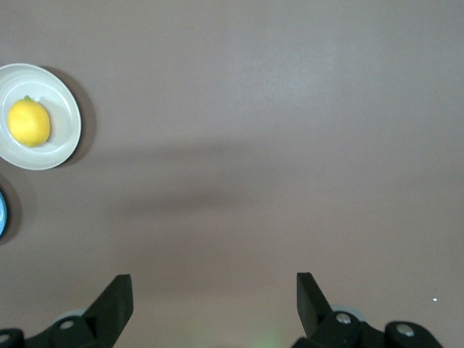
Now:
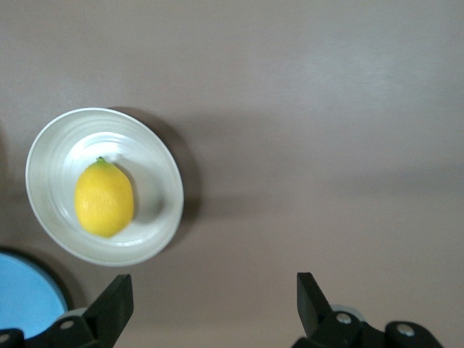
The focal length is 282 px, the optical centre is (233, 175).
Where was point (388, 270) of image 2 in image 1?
[227, 177]
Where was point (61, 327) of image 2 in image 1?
on the gripper
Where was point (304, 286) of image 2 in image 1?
on the gripper
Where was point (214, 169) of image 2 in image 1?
[110, 108]
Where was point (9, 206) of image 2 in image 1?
out of view
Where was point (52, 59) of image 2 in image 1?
out of view
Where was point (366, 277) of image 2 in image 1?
[214, 182]
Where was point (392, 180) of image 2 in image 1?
[222, 115]
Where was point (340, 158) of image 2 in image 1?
[189, 100]
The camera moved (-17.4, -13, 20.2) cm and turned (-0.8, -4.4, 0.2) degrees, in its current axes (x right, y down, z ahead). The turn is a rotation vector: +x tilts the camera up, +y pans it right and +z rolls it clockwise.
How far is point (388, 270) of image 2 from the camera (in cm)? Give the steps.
Same point in image 1: (227, 177)
Lens distortion: small
Without the rotation = (227, 177) rotated by (0.8, 4.4, -0.2) degrees = (249, 173)
Shift in x = 249 - 388 = -139 px
Pixels from centre = 249 - 233 = 16 px
Depth = (focal length × move right - pixels from centre × move ahead) / shift = (282 × (-17.4) - 16 × 20.2) / (-139) = (-4906.8 - 323.2) / (-139) = -5230 / (-139) = 37.6 cm
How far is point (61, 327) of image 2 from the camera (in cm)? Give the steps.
Same point in image 1: it moves with the camera, so can't triangulate
Depth by eye ≈ 10.1 cm
